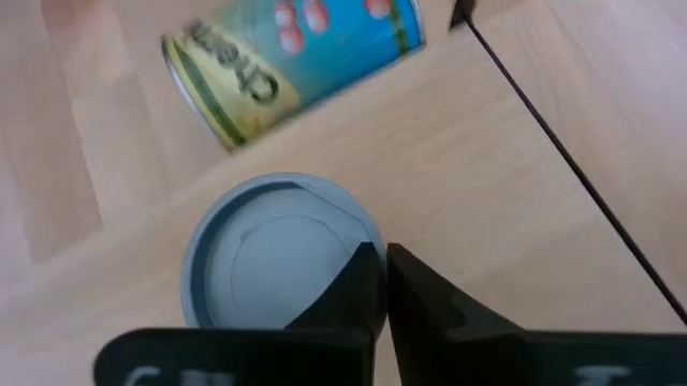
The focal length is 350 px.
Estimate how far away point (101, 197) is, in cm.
19.6
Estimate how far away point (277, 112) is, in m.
0.141
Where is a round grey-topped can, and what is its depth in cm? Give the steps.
Pixel: (280, 234)
Edge pixels: (182, 301), (357, 203)
Span in the image = √((357 - 182)² + (301 - 203)²) = 201 px
Physical span ≈ 6.0 cm
Distance = focal length · physical span / span in the image = 350 · 6.0 / 201 = 10.4 cm
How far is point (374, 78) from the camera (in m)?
0.138
